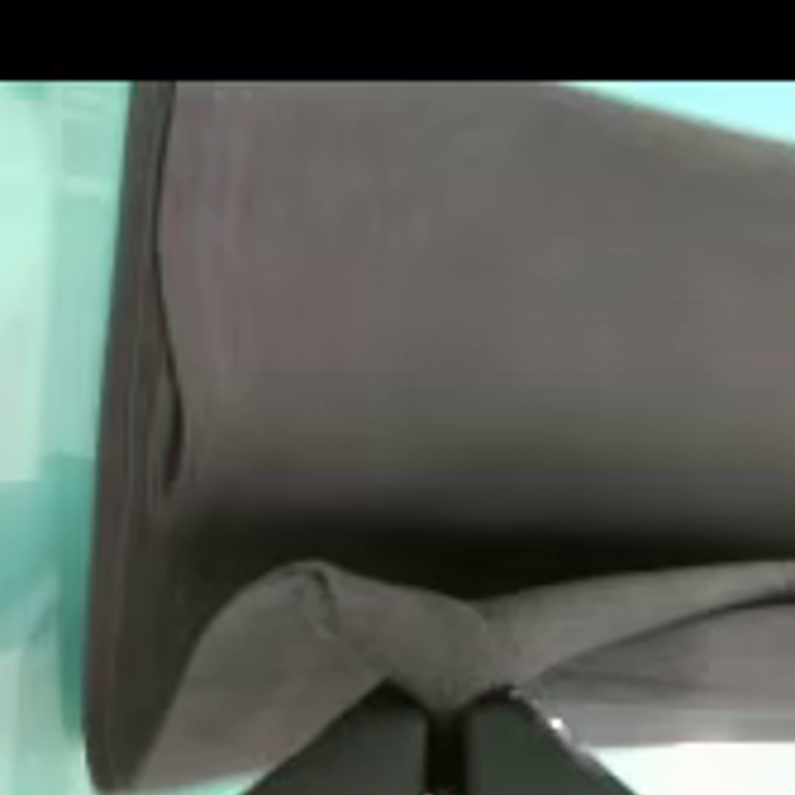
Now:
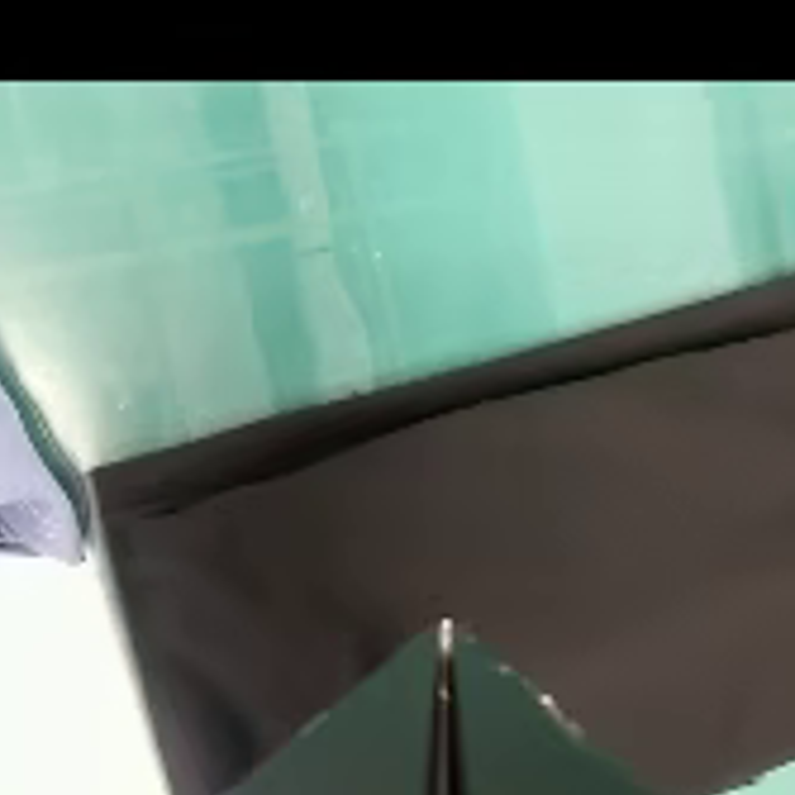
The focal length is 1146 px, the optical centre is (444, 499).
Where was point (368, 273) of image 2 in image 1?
out of view
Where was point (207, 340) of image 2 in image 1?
out of view
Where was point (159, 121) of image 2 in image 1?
out of view
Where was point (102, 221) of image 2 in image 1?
out of view
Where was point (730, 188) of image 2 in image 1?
out of view
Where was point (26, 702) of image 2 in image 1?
out of view
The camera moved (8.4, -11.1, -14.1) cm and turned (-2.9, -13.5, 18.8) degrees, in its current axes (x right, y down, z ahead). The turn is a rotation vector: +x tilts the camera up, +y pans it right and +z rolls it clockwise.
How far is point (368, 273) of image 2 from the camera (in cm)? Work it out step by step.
Match in image 1: out of view, so can't triangulate
Depth ≈ 43.9 cm
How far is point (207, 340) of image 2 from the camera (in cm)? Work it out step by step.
Match in image 1: out of view, so can't triangulate
Depth ≈ 42.3 cm
